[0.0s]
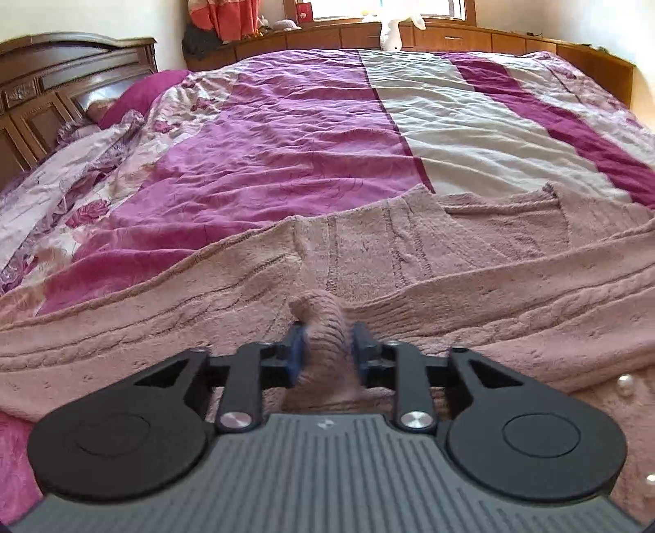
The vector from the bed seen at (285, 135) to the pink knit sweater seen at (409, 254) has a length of 0.346m.
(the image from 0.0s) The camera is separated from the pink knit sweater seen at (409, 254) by 0.217m.
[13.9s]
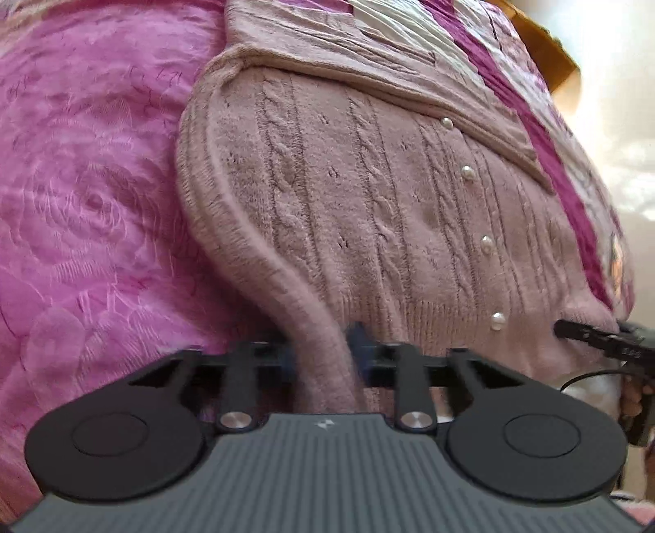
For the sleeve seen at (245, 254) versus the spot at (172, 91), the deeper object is the spot at (172, 91).
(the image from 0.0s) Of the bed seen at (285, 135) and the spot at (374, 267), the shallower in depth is the spot at (374, 267).
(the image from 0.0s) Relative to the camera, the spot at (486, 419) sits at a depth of 0.055m.
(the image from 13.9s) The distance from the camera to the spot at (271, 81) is 0.205m.
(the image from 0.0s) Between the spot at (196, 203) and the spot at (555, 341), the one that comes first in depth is the spot at (555, 341).
